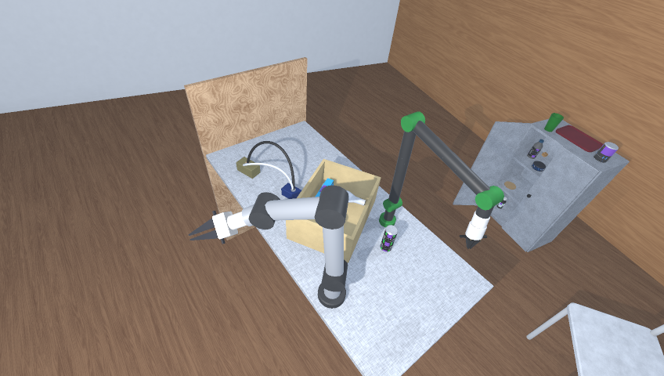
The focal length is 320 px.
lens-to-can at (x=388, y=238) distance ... 1.35 meters
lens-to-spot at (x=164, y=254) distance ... 2.25 meters
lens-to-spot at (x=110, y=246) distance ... 2.26 meters
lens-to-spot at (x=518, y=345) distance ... 1.99 meters
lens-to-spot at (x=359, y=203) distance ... 1.57 meters
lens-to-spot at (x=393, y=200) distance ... 1.40 meters
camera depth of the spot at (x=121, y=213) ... 2.47 meters
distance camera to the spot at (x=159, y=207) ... 2.53 meters
